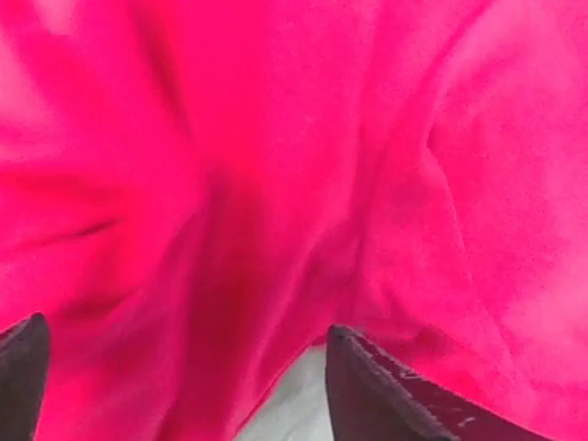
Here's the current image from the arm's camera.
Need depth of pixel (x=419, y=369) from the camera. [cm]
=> 21.1 centimetres
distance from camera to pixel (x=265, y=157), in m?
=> 0.203 metres
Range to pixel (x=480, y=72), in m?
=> 0.230 metres
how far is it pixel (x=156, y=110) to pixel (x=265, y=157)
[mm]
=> 39 millimetres
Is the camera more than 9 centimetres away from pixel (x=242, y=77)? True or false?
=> true
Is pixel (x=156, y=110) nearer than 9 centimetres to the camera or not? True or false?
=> false
